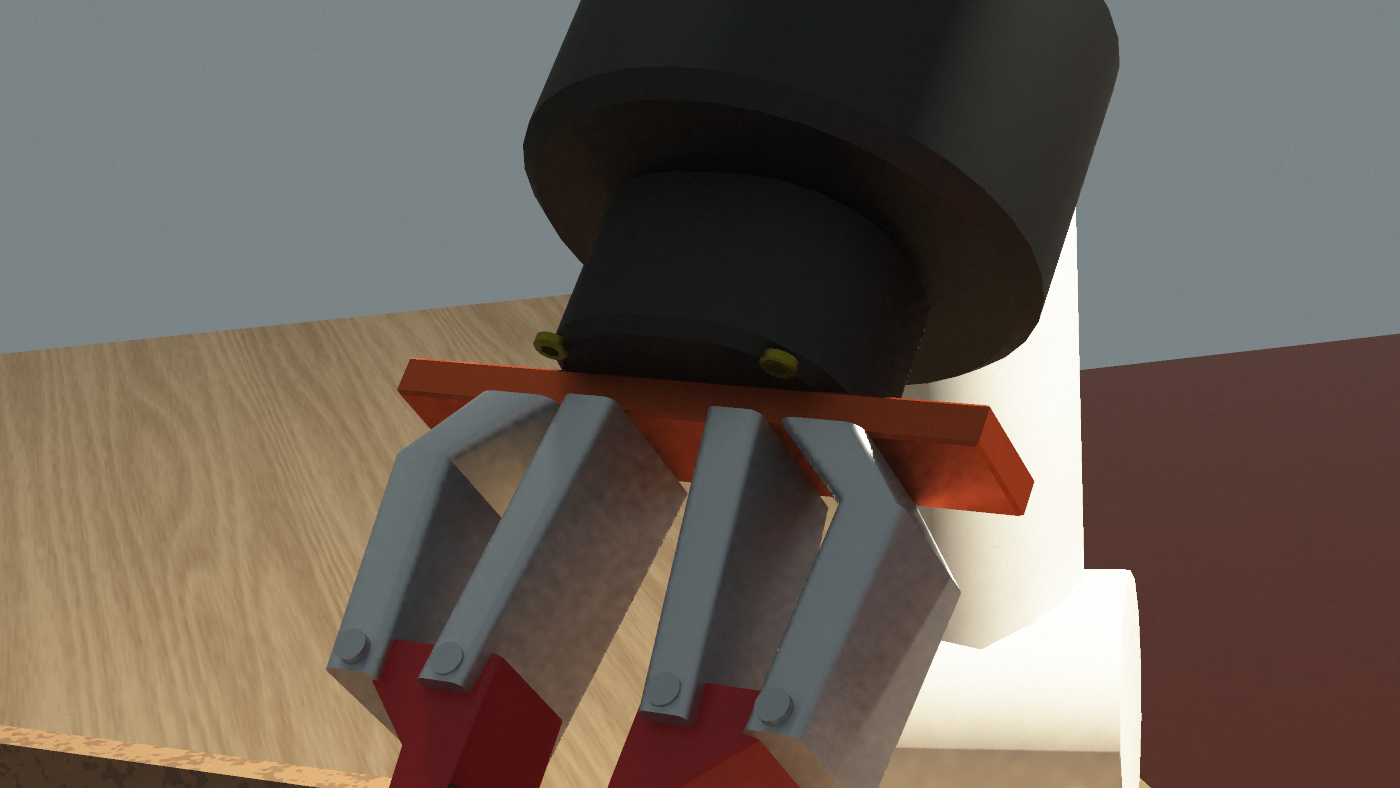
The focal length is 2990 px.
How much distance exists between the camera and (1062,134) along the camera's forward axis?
0.40 meters

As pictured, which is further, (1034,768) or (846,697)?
(1034,768)

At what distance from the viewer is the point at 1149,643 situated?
397.0cm

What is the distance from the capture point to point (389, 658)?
0.38m

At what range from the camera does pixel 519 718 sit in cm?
38.2

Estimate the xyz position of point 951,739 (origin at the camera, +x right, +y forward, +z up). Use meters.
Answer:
(0.065, 0.776, -0.090)

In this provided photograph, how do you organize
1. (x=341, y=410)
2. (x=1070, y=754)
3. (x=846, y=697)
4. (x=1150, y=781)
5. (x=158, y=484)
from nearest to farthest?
1. (x=846, y=697)
2. (x=1070, y=754)
3. (x=158, y=484)
4. (x=341, y=410)
5. (x=1150, y=781)

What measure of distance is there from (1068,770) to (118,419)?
3.673 ft

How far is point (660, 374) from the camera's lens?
0.39 metres

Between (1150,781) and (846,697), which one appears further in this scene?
(1150,781)

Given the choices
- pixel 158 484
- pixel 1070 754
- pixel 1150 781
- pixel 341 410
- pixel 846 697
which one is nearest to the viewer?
pixel 846 697

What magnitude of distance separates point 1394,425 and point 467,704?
15.637 ft

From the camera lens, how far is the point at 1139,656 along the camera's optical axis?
83.0cm

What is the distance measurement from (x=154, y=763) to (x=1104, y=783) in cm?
29.5

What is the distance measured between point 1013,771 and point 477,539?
39.7cm

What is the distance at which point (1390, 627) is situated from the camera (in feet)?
13.04

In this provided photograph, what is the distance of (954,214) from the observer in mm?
384

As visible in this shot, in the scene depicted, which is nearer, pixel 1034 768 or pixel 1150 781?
pixel 1034 768

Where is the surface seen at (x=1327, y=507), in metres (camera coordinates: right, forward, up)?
(0.955, 4.542, -0.173)

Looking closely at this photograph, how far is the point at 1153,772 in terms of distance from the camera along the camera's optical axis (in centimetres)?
351.4

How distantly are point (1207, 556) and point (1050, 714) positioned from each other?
11.895 ft

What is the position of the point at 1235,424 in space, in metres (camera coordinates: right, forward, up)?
(0.907, 5.058, -0.052)

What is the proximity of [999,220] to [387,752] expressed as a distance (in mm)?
849
